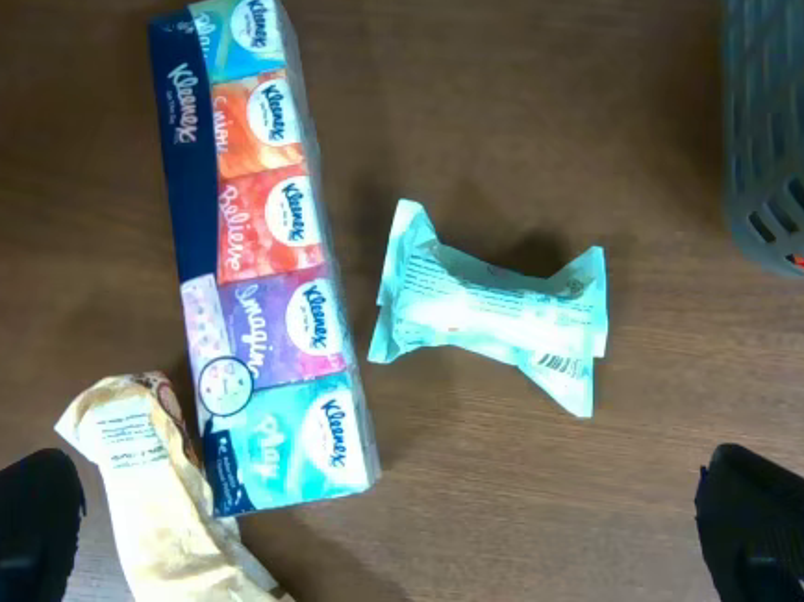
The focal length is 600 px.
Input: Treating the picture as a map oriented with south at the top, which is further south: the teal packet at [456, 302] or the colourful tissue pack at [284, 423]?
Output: The teal packet
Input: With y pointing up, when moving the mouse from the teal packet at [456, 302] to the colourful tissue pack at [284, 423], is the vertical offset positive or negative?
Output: Negative
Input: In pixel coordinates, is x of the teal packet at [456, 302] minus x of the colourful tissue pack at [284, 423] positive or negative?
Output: Positive
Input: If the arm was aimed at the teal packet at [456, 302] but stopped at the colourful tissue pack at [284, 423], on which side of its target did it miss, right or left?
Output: Left
